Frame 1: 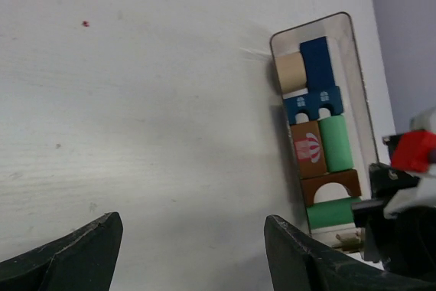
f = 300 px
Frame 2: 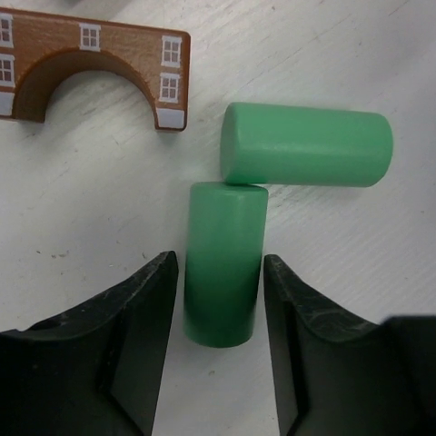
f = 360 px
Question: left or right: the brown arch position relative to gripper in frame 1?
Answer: Right.

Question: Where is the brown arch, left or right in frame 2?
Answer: Left.

